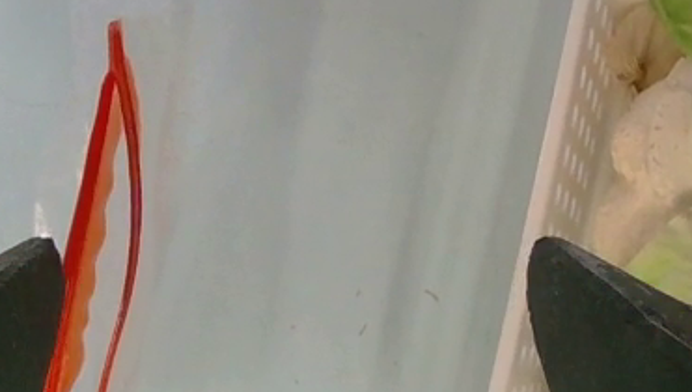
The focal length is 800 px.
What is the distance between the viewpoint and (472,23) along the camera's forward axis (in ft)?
1.289

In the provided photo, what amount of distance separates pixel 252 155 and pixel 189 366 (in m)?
0.115

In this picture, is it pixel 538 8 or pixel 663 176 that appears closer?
pixel 663 176

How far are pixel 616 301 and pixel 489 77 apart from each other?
0.926ft

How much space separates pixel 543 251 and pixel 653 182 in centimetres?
13.5

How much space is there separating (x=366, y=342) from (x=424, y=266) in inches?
1.80

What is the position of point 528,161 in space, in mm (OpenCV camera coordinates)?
(82, -16, 372)

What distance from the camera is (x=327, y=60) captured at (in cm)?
41.8

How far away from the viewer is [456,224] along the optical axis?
14.92 inches

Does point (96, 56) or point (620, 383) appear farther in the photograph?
point (96, 56)

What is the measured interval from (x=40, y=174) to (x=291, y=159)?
0.169 m

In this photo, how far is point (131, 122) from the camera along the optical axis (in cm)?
45.7

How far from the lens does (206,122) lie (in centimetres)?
43.9

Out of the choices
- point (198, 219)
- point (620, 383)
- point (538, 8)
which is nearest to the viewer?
point (620, 383)

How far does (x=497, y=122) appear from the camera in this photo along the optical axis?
38.0 cm

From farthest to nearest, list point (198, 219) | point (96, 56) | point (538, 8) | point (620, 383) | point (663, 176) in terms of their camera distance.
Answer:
1. point (96, 56)
2. point (198, 219)
3. point (538, 8)
4. point (663, 176)
5. point (620, 383)

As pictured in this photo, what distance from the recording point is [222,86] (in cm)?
43.9

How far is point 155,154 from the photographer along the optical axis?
0.447 metres

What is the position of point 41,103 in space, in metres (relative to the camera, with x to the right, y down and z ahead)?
(-0.189, -0.057, 0.485)

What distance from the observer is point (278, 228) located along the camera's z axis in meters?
0.411

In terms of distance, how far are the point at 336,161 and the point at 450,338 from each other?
10.3 cm

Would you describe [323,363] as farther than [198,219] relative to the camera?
No

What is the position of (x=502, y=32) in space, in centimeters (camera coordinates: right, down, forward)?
(7.4, -7.8, 38.6)
